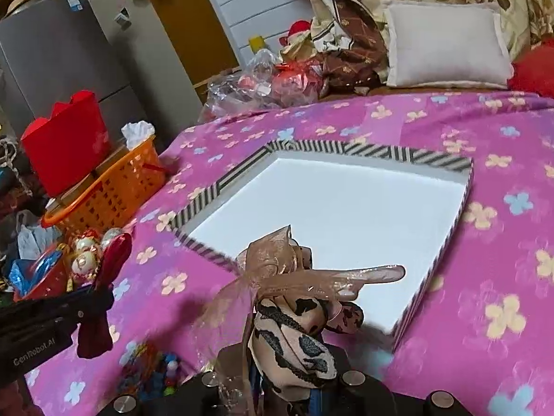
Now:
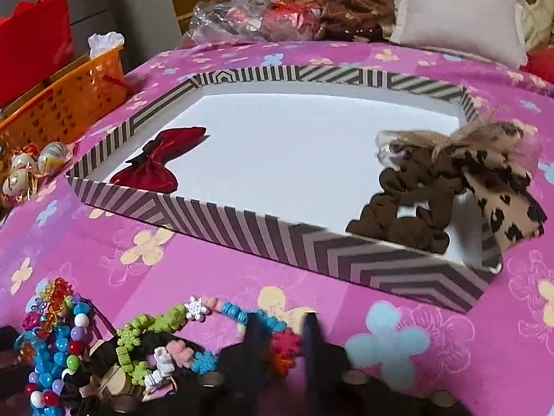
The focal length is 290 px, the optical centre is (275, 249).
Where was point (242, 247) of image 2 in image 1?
hidden
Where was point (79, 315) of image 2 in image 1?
[171, 362]
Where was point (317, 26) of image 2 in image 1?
[321, 83]
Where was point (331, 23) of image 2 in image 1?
[333, 78]
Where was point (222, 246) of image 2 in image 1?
hidden
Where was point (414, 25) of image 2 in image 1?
[406, 64]
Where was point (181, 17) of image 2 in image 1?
[197, 84]
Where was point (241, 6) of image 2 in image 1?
[249, 74]
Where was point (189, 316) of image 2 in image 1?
hidden
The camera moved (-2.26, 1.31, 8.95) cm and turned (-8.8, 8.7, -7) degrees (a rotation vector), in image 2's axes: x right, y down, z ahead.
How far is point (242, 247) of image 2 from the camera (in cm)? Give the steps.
In image 1: hidden, so can't triangulate
Depth ~ 15.9 cm
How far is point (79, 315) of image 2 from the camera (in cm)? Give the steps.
In image 1: (171, 362)
Lens distortion: too large to triangulate
Depth ~ 14.2 cm
